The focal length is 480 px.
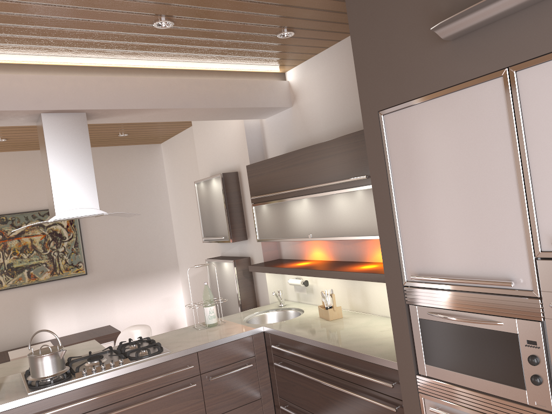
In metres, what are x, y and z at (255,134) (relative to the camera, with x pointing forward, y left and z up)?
(4.02, 0.17, 0.61)

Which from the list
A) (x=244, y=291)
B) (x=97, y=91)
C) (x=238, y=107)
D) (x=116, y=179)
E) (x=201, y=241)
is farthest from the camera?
(x=116, y=179)

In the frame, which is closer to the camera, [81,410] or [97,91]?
[81,410]

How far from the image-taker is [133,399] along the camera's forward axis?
9.09 feet

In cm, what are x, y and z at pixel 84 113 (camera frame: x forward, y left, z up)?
(289, 116, 57)

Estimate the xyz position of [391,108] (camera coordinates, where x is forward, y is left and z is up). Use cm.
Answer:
(201, -49, 41)

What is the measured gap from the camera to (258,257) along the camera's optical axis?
4.03 m

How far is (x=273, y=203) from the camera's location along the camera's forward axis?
11.2 ft

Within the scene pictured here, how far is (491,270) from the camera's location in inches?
67.6

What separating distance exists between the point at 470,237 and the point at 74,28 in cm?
204

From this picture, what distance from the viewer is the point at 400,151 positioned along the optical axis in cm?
201

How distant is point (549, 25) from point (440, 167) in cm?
60

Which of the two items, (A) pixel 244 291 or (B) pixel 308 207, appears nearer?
(B) pixel 308 207

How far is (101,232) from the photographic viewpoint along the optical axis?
5.64 meters

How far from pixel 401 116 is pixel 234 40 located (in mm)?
1275

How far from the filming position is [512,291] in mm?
1650

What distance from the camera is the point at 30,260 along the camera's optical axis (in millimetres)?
5217

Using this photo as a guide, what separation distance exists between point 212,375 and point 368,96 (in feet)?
6.52

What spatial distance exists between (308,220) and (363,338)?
2.70ft

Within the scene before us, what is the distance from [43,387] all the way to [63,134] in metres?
1.42

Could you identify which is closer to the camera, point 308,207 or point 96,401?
point 96,401

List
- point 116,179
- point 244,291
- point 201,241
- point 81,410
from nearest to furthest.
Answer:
1. point 81,410
2. point 244,291
3. point 201,241
4. point 116,179

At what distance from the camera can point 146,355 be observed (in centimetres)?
289
